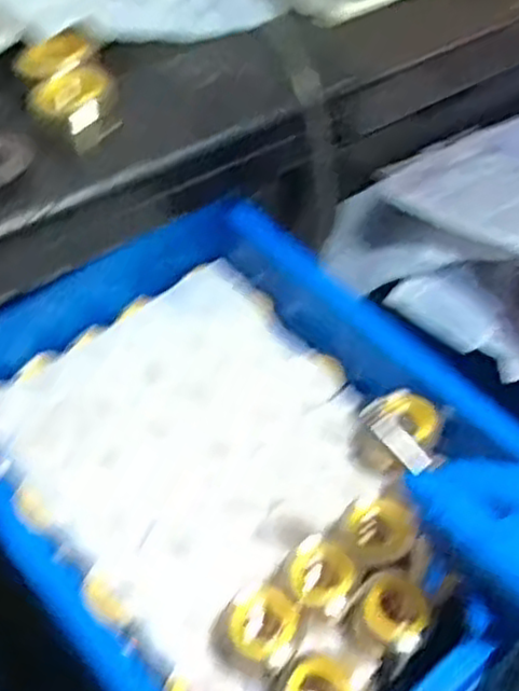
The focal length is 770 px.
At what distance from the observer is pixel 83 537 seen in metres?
0.446

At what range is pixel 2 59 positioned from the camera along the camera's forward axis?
462mm

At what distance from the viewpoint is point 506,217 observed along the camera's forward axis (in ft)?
2.114

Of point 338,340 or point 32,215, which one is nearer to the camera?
point 32,215

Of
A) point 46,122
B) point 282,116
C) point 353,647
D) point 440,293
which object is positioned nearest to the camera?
point 353,647

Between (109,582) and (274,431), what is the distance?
5.64 inches

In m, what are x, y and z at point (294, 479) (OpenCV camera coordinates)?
(0.021, 0.084, 0.484)

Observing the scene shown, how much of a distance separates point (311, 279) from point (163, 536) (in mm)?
191

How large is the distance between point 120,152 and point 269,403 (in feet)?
0.676

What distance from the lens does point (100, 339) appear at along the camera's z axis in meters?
0.543

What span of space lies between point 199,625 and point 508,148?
1.790 feet

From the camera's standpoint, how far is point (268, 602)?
39.6 cm

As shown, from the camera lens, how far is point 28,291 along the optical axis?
1.670 ft

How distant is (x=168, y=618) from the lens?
429mm

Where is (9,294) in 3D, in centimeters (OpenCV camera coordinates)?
(-16.6, -3.4, 50.1)

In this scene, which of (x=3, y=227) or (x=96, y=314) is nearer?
(x=3, y=227)

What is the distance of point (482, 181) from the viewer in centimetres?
70.4

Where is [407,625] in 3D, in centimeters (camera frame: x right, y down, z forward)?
(7.6, 14.5, 39.9)

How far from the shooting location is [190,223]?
0.546 m

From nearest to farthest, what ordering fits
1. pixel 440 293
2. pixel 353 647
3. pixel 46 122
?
1. pixel 353 647
2. pixel 46 122
3. pixel 440 293

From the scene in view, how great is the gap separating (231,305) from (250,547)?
17.8cm

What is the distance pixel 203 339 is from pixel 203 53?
0.197 meters

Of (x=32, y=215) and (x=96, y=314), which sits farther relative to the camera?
(x=96, y=314)
